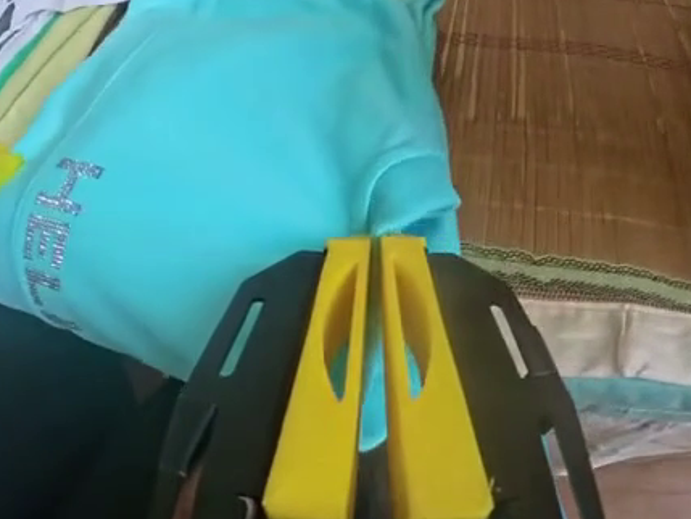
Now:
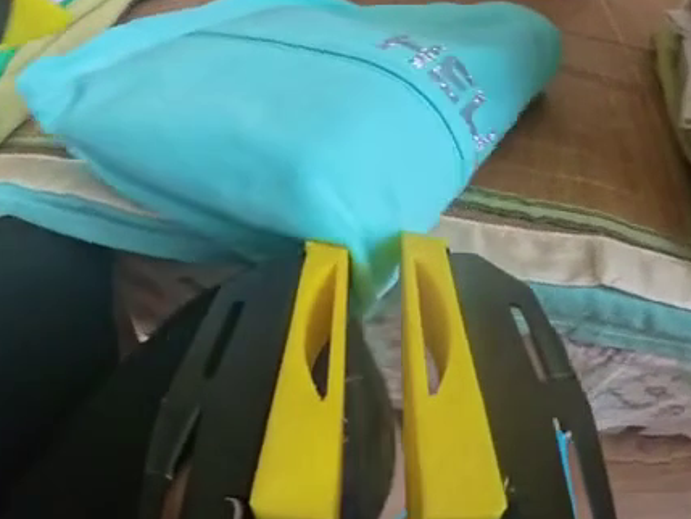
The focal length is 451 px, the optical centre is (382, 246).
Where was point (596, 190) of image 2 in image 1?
[629, 232]
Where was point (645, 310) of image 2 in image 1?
[682, 394]
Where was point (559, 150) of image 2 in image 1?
[582, 174]
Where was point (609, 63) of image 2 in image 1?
[650, 32]
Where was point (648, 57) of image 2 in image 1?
out of view
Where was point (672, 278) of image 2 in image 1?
out of view
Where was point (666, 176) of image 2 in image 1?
out of view
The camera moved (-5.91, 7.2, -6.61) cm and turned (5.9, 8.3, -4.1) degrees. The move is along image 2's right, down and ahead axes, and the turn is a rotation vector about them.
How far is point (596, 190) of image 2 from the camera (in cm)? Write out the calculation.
Same point in image 1: (629, 232)
Lens distortion: too large to triangulate
Depth by eye ≈ 33.7 cm
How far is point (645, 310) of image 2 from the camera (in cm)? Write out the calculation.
Same point in image 1: (682, 394)
Lens distortion: too large to triangulate
Depth by eye ≈ 29.6 cm
